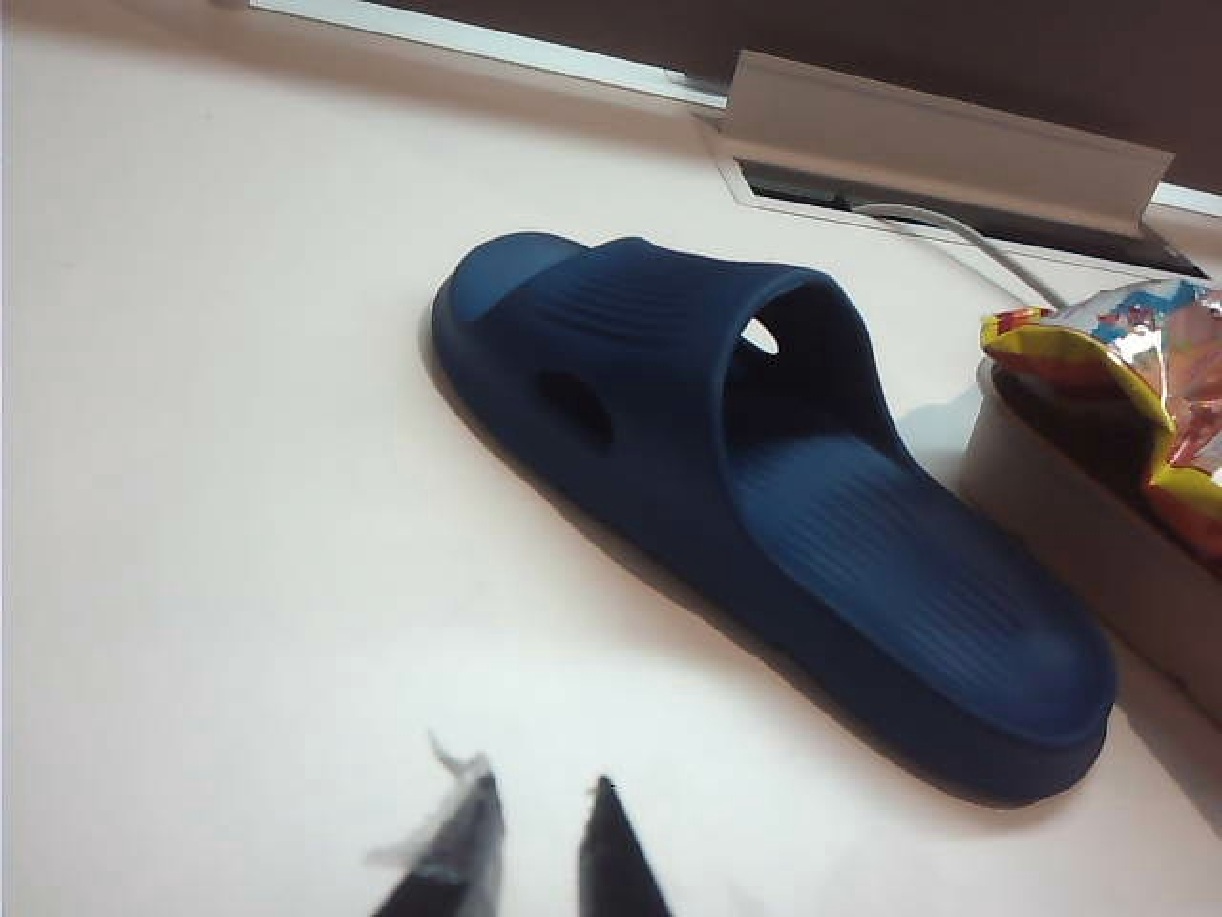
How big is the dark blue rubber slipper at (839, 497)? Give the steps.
Real span ≈ 26.6 cm
Edge pixels: (504, 237), (1110, 708)
Span in pixels = √((1110 - 504)² + (708 - 237)²) = 768 px
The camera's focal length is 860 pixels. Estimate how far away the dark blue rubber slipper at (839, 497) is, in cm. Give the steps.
Distance = focal length · real span / span in pixels = 860 · 26.6 / 768 = 29.8 cm
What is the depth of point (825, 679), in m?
0.253
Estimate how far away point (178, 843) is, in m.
0.184
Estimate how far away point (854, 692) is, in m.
0.249
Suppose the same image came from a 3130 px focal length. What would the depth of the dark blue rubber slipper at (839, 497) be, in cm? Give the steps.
Distance = focal length · real span / span in pixels = 3130 · 26.6 / 768 = 108.4 cm
